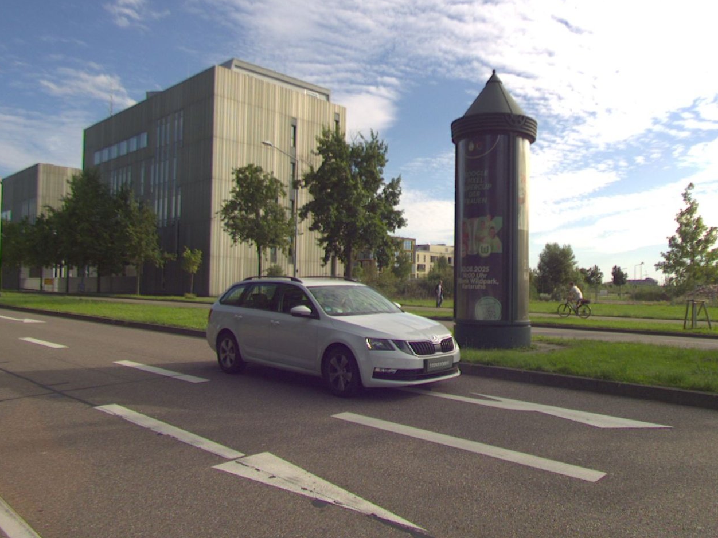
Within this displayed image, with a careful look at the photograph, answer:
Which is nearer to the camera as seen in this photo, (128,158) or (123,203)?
(123,203)

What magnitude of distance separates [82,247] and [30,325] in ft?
143

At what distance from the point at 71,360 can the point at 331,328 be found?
6266mm

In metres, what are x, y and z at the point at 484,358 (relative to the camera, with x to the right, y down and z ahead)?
(1.95, 1.35, 8.65)

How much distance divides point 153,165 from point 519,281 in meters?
67.8

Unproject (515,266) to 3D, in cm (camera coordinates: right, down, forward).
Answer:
(291, -5, 1037)

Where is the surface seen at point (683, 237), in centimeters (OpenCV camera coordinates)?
(1201, -113, 2005)

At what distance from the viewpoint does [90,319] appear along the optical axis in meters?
20.4

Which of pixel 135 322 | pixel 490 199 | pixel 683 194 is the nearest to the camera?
pixel 490 199

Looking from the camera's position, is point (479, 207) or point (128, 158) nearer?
point (479, 207)

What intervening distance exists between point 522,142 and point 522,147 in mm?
106

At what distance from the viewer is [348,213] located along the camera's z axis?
112ft

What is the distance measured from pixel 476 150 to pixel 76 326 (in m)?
14.6

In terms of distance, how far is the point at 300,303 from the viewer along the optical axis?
7.81m

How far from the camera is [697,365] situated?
7816mm

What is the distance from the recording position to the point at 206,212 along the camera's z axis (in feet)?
202

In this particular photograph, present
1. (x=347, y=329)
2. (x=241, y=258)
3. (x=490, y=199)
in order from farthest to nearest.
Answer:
1. (x=241, y=258)
2. (x=490, y=199)
3. (x=347, y=329)

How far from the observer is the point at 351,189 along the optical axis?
32.3m

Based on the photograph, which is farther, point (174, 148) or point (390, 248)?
point (174, 148)

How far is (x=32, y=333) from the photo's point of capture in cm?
1696

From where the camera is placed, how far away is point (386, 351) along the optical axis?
7.07 m

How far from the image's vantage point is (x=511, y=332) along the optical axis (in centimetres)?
1038

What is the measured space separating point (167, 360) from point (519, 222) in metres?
7.02
